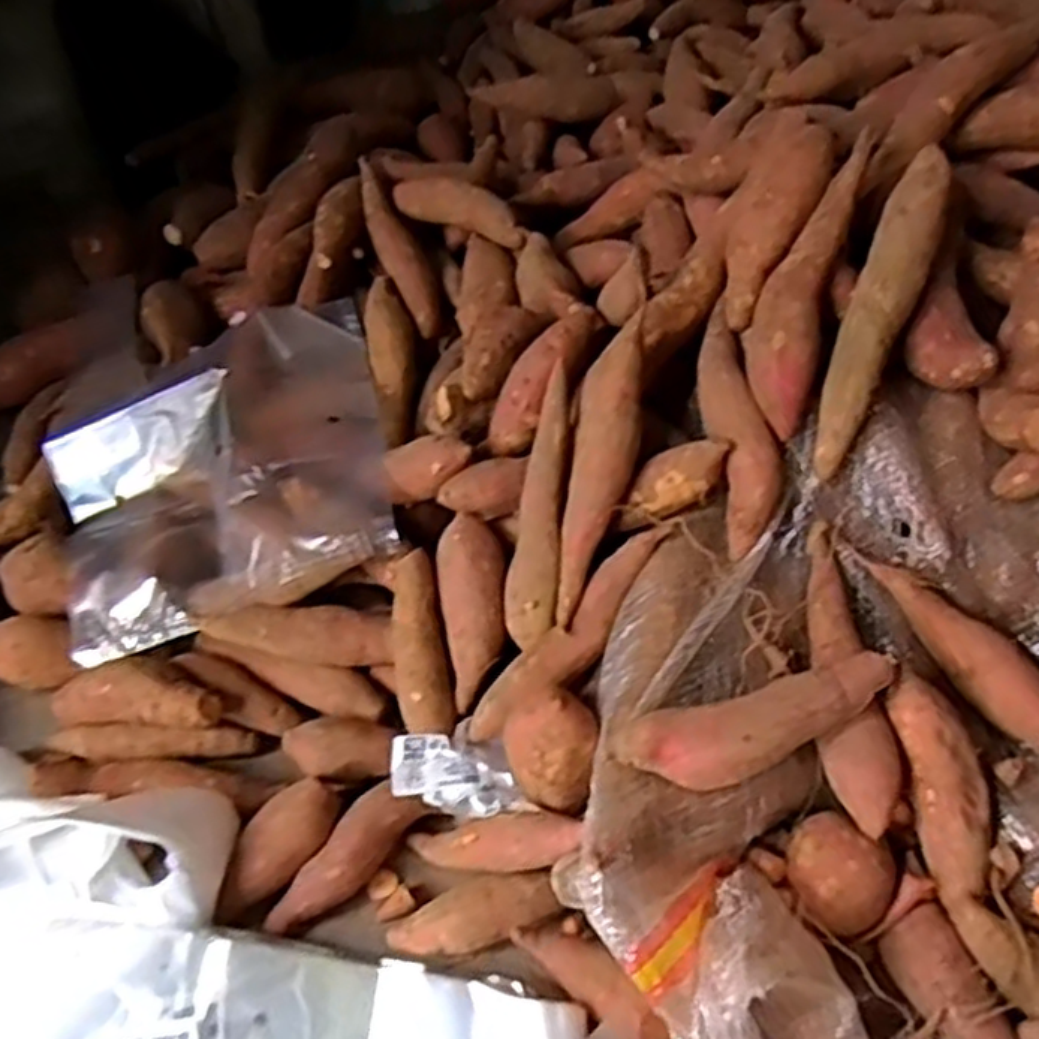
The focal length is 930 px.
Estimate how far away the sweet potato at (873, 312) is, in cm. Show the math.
Edges: (940, 150), (816, 478)
Real span ≈ 18.1 cm
Span in pixels = √((940 − 816)² + (478 − 150)²) = 351 px
Depth = focal length × real span / span in pixels = 930 × 18.1 / 351 = 48.0 cm
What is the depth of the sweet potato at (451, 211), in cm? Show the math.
Edges: (392, 192), (525, 233)
Real span ≈ 10.0 cm
Span in pixels = √((525 − 392)² + (233 − 192)²) = 139 px
Depth = focal length × real span / span in pixels = 930 × 10.0 / 139 = 66.9 cm
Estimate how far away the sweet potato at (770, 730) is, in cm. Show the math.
Edges: (613, 753), (895, 674)
Real span ≈ 13.2 cm
Span in pixels = √((895 − 613)² + (753 − 674)²) = 293 px
Depth = focal length × real span / span in pixels = 930 × 13.2 / 293 = 41.9 cm
